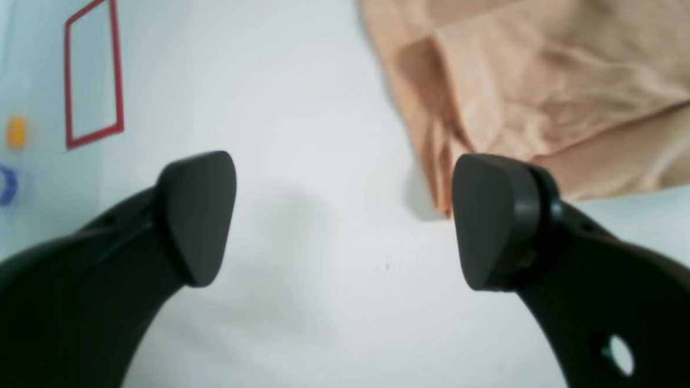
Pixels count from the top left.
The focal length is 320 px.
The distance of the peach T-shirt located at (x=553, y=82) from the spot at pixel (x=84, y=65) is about 45.8 centimeters.
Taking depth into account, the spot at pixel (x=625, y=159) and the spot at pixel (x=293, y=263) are 20.5 centimeters apart.
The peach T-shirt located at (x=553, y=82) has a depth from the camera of 17.4 centimeters.
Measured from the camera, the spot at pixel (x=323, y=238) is 22.0 centimeters away.
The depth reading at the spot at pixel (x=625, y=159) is 15.9 centimeters.
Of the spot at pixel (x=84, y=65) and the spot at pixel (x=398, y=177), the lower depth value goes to the spot at pixel (x=398, y=177).
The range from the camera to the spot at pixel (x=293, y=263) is 22.8 centimeters.
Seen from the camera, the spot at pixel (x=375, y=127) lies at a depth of 21.2 centimeters.
